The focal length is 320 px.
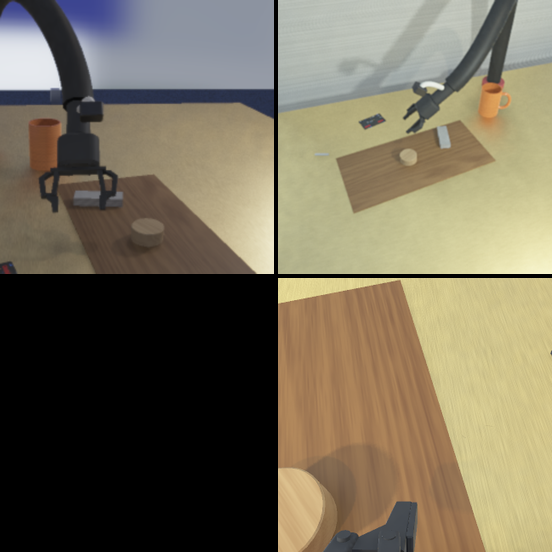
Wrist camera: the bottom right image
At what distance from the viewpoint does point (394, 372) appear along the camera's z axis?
236mm

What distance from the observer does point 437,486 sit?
185 millimetres

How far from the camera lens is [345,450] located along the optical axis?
205 millimetres

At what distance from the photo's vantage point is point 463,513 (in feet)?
0.57

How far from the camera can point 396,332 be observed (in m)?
0.26

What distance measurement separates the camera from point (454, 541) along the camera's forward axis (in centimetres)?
16.8

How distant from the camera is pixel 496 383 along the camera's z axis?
0.738ft

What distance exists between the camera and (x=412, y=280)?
0.30 m
